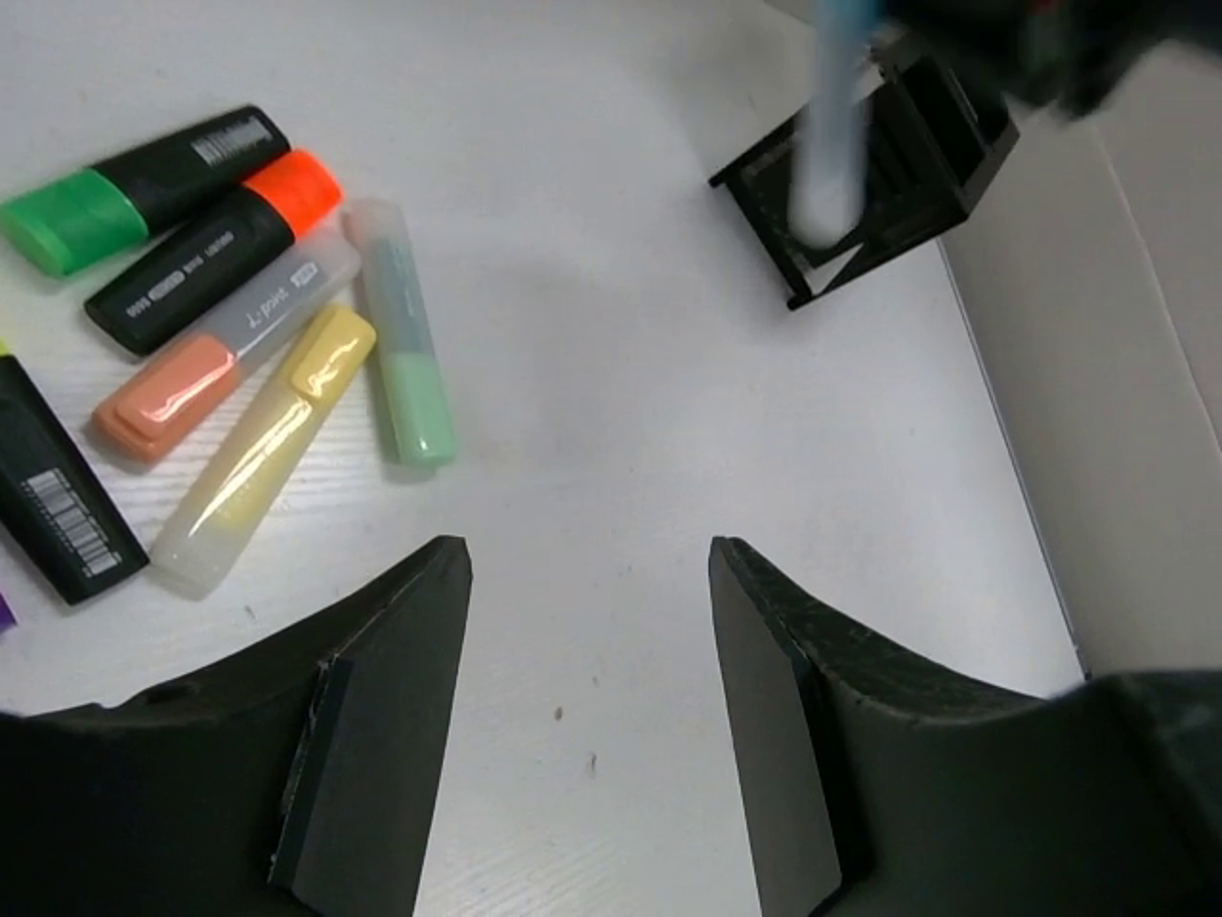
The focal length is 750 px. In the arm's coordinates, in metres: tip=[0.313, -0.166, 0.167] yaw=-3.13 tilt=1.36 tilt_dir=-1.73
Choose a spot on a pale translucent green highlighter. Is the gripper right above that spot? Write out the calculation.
Pale translucent green highlighter: at (413, 383)
Where the gripper would land: (325, 657)
Offset right in the picture ≈ 0.013 m
Offset up in the picture ≈ 0.106 m
Picture right, in the arm's axes = (cos(yaw), sin(yaw)) = (cos(-3.13), sin(-3.13)) = (-1.000, -0.012)
Picture up, in the arm's axes = (-sin(yaw), cos(yaw)) = (0.012, -1.000)
Move = offset right × picture right + offset up × picture up = 0.013 × (-1.000, -0.012) + 0.106 × (0.012, -1.000) = (-0.012, -0.106) m
New position = tip + move = (0.313, -0.166) + (-0.012, -0.106) = (0.301, -0.272) m
Distance to move = √((-0.012)² + (-0.106)²) = 0.107 m
Lined up (within 0.02 m)? 0.107 ≥ 0.02, so no
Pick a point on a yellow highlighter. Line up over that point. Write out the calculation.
Yellow highlighter: at (205, 535)
Where the gripper would land: (325, 657)
Offset right in the picture ≈ -0.048 m
Offset up in the picture ≈ 0.033 m
Picture right, in the arm's axes = (cos(yaw), sin(yaw)) = (cos(-3.13), sin(-3.13)) = (-1.000, -0.012)
Picture up, in the arm's axes = (-sin(yaw), cos(yaw)) = (0.012, -1.000)
Move = offset right × picture right + offset up × picture up = -0.048 × (-1.000, -0.012) + 0.033 × (0.012, -1.000) = (0.048, -0.032) m
New position = tip + move = (0.313, -0.166) + (0.048, -0.032) = (0.361, -0.198) m
Distance to move = √(0.048² + (-0.032)²) = 0.058 m
Lined up already (within 0.02 m)? 0.058 ≥ 0.02, so no
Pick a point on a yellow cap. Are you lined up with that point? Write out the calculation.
Yellow cap: at (333, 348)
Where the gripper would land: (325, 657)
Offset right in the picture ≈ -0.020 m
Offset up in the picture ≈ 0.109 m
Picture right, in the arm's axes = (cos(yaw), sin(yaw)) = (cos(-3.13), sin(-3.13)) = (-1.000, -0.012)
Picture up, in the arm's axes = (-sin(yaw), cos(yaw)) = (0.012, -1.000)
Move = offset right × picture right + offset up × picture up = -0.020 × (-1.000, -0.012) + 0.109 × (0.012, -1.000) = (0.021, -0.109) m
New position = tip + move = (0.313, -0.166) + (0.021, -0.109) = (0.334, -0.275) m
Distance to move = √(0.021² + (-0.109)²) = 0.111 m
Lined up (within 0.02 m)? 0.111 ≥ 0.02, so no
